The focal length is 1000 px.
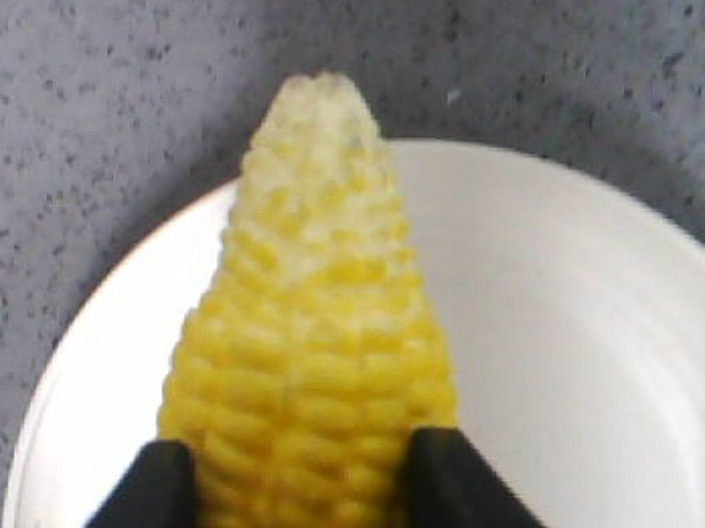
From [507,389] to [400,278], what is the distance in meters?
0.129

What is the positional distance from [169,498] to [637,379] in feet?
0.523

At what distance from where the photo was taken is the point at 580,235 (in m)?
0.224

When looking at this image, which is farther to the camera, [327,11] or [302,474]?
[327,11]

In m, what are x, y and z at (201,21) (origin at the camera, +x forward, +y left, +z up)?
(0.257, 0.039, 0.063)

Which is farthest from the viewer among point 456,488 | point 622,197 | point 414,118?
point 414,118

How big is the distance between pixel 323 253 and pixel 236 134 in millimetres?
146

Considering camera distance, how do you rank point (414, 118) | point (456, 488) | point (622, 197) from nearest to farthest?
point (456, 488)
point (622, 197)
point (414, 118)

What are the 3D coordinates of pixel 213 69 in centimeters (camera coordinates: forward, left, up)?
(25.7, 3.6, 5.1)

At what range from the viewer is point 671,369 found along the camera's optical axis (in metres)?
0.230

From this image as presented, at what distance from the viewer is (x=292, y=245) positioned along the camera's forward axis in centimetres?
11.5

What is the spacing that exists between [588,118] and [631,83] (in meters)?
0.013

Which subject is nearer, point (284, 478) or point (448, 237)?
point (284, 478)

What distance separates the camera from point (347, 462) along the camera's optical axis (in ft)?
0.362

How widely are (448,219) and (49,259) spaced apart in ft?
0.353

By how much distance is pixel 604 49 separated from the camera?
245 mm

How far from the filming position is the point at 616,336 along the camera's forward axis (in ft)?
0.762

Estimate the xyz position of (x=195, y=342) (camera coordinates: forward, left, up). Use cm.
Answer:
(11.6, 1.8, -0.9)

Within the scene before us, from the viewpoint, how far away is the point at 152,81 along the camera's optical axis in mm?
259

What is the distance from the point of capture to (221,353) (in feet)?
0.371

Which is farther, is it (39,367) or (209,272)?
(39,367)

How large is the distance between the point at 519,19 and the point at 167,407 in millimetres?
164

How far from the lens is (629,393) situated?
23.5 cm
